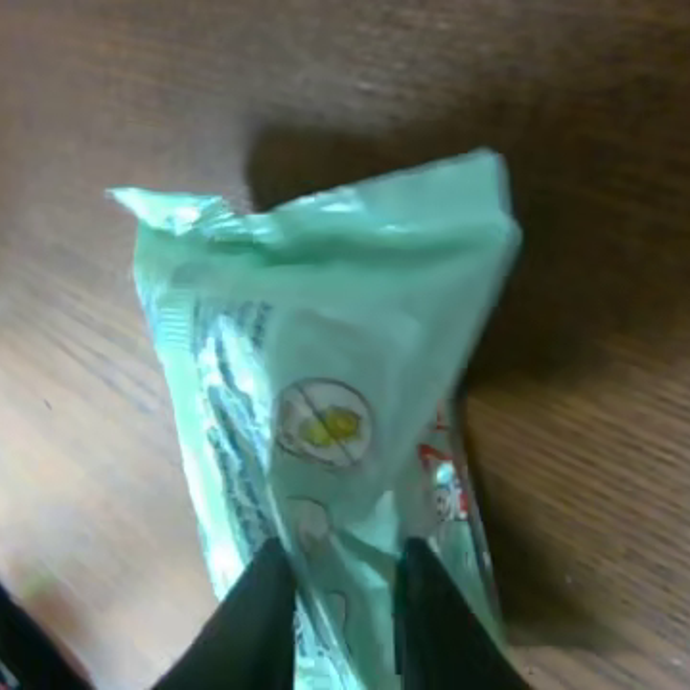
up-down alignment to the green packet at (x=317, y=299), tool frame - 3.9 cm up
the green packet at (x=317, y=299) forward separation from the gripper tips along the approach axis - 1.4 cm
